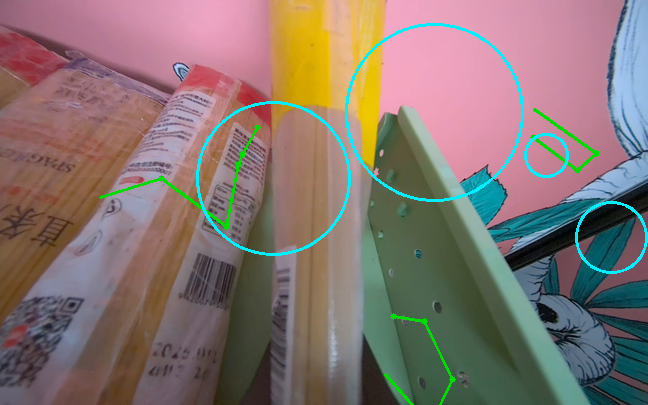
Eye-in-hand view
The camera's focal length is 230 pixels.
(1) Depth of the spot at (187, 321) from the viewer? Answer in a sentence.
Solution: The depth is 9.1 centimetres.
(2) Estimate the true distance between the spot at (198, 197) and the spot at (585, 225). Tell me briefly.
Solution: Close to 68.7 centimetres.
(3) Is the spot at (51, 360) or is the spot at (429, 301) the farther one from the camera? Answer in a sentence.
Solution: The spot at (429, 301) is farther.
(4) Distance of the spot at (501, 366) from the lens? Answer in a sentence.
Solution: It's about 8.9 centimetres away.
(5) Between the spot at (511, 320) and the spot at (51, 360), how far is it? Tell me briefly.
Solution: Estimated: 14.7 centimetres.
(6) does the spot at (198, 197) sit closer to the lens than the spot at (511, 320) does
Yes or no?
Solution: no
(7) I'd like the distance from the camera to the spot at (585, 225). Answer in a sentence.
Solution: It's about 45.4 centimetres away.
